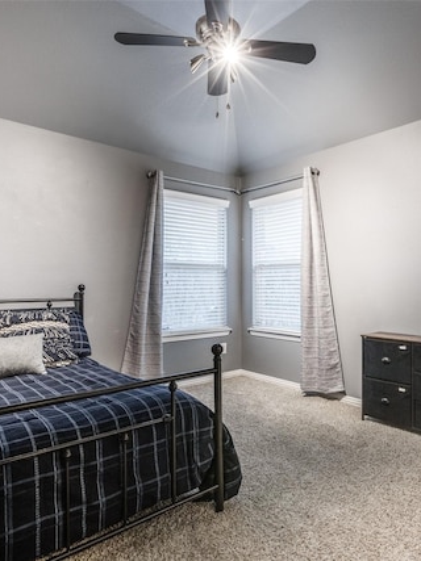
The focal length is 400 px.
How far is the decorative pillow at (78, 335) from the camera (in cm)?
314.7
